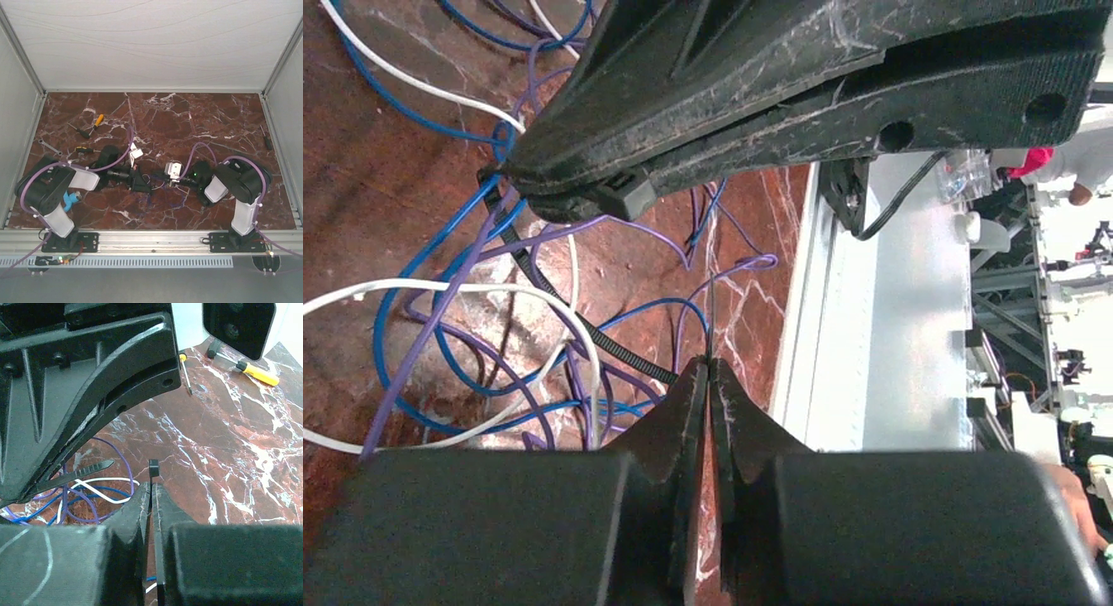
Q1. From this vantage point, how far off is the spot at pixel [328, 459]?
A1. 0.118 metres

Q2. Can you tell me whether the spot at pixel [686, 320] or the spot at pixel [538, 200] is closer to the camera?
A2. the spot at pixel [538, 200]

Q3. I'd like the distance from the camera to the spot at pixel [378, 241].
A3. 0.132 metres

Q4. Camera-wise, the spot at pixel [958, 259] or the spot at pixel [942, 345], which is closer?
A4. the spot at pixel [942, 345]

